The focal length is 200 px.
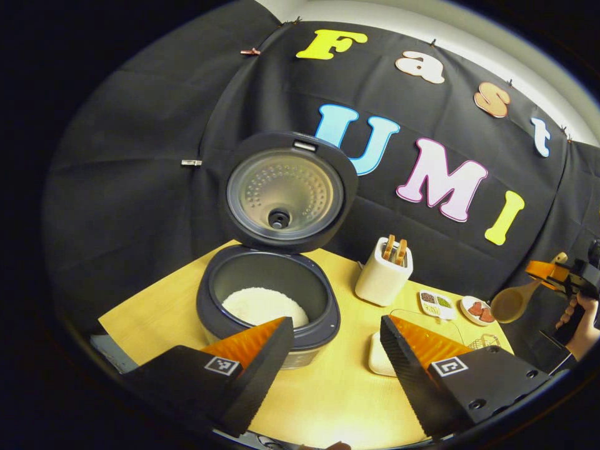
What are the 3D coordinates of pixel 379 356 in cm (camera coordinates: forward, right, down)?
(31.4, 15.2, 32.2)

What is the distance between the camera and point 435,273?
70.2 centimetres

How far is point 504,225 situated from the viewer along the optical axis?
51.5 centimetres

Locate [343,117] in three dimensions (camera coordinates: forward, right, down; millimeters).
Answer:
(668, 149, -484)

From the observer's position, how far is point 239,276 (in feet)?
1.237

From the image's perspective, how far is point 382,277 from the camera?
486 millimetres

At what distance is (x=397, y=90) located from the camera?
1.853 feet

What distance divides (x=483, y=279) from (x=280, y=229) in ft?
3.145

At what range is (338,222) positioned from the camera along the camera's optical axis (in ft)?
1.204

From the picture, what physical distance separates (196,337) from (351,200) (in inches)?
17.01

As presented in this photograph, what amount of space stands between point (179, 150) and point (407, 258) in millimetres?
1004

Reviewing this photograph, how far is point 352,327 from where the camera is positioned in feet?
1.398

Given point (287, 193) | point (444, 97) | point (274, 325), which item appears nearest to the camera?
point (274, 325)

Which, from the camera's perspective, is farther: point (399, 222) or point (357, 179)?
point (399, 222)

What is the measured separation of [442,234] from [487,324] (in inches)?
18.58

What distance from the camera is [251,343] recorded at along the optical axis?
0.328ft

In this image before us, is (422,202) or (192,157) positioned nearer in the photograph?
(422,202)

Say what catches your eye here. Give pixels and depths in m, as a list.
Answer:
- rice cooker (269, 300): 0.393 m
- white chopstick holder (383, 278): 0.485 m
